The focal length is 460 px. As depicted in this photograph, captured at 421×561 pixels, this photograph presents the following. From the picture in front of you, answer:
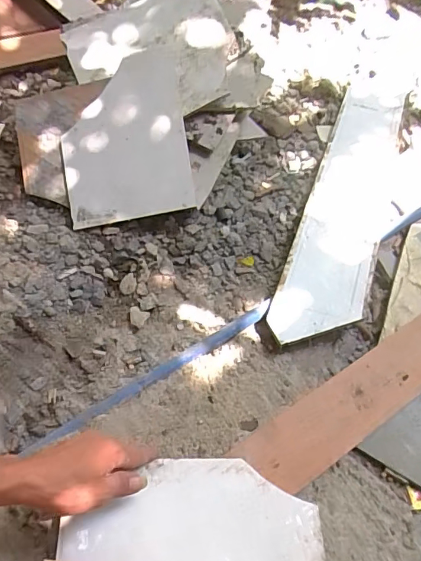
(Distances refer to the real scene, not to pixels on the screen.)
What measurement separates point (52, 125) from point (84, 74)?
0.108 metres

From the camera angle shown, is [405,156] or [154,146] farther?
[405,156]

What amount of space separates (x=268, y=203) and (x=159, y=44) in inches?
13.94

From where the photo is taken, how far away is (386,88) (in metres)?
1.121

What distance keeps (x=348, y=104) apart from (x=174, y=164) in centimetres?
51.1

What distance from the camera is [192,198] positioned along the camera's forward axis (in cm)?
78.3

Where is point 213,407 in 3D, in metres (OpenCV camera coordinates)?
(0.004, 0.177, 0.632)

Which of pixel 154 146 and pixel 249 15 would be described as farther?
pixel 249 15

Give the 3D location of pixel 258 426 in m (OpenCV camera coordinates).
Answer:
(0.065, 0.200, 0.619)

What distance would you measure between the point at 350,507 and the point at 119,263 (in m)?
0.500

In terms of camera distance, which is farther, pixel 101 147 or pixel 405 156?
pixel 405 156

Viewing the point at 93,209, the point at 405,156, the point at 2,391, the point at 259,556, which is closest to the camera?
the point at 259,556

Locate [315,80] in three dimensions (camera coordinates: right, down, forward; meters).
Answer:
(0.251, -0.480, 1.134)

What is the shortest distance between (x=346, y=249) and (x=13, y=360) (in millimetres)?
563

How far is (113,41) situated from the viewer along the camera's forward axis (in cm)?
86.9

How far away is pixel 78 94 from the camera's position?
83.4 cm

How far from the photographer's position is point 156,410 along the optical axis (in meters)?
0.620

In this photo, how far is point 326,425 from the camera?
60.0cm

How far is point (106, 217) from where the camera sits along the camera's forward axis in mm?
798

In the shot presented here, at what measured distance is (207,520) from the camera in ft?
1.697

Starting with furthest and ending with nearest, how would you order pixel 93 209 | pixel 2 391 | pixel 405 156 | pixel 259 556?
pixel 405 156 → pixel 93 209 → pixel 2 391 → pixel 259 556

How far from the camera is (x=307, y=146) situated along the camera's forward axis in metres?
0.993

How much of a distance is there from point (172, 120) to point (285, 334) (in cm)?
42.3
